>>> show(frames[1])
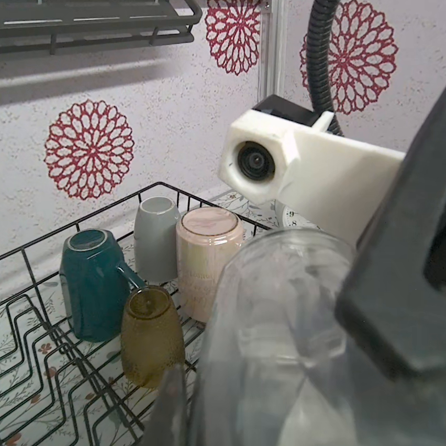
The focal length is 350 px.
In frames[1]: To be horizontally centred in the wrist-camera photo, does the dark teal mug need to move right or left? right
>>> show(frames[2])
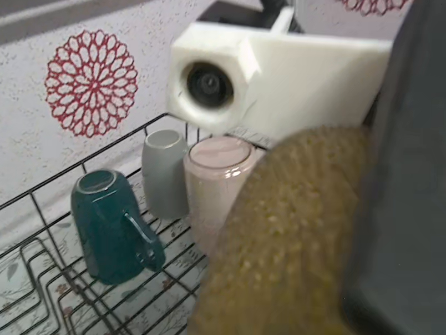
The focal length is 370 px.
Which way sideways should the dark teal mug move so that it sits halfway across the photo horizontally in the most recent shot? right
